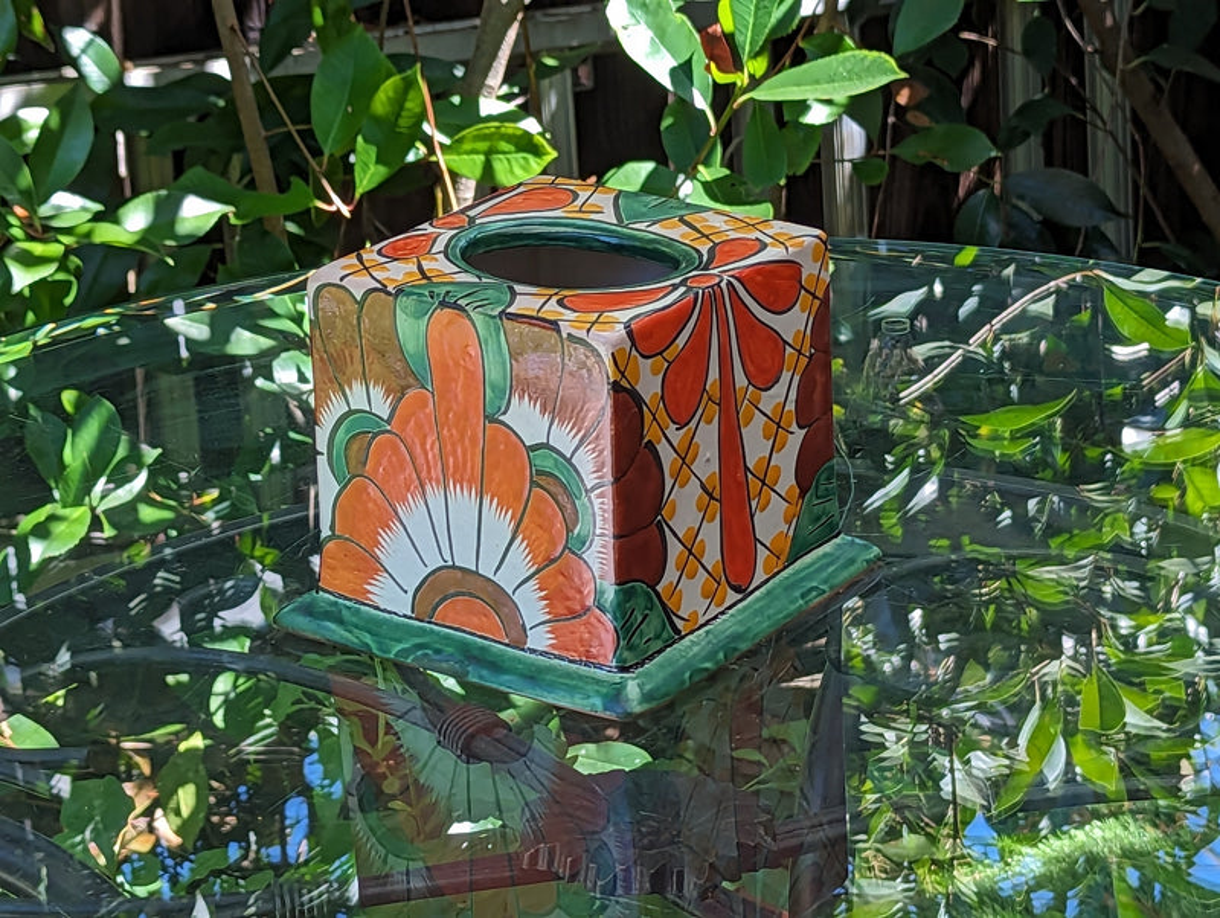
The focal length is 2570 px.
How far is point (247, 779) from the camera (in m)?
0.849
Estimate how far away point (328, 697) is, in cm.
89.8
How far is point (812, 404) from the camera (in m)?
0.963
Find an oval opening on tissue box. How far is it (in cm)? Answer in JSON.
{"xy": [572, 255], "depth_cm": 98.3}
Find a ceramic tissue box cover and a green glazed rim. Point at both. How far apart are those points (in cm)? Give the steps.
Ceramic tissue box cover: at (577, 444), depth: about 86.6 cm
Green glazed rim: at (587, 677), depth: about 88.1 cm
Offset across the image: about 8.0 cm
Depth offset = 88.1 - 86.6 = 1.5 cm
Straight-line distance = sqrt(offset across the image^2 + depth offset^2) = sqrt(8.0^2 + 1.5^2) = 8.1 cm
